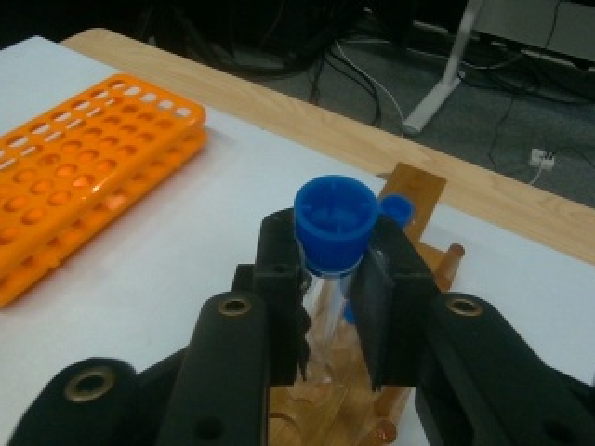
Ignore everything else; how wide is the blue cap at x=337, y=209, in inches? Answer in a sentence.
The blue cap at x=337, y=209 is roughly 0.6 in across.
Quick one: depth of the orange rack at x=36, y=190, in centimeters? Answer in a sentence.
The orange rack at x=36, y=190 sits 31.6 cm from the camera.
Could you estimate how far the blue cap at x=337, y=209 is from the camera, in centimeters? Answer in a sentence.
The camera sees the blue cap at x=337, y=209 at a depth of 8.4 cm.
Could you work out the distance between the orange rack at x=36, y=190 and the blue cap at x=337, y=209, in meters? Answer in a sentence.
From the orange rack at x=36, y=190 to the blue cap at x=337, y=209 it is 0.311 m.
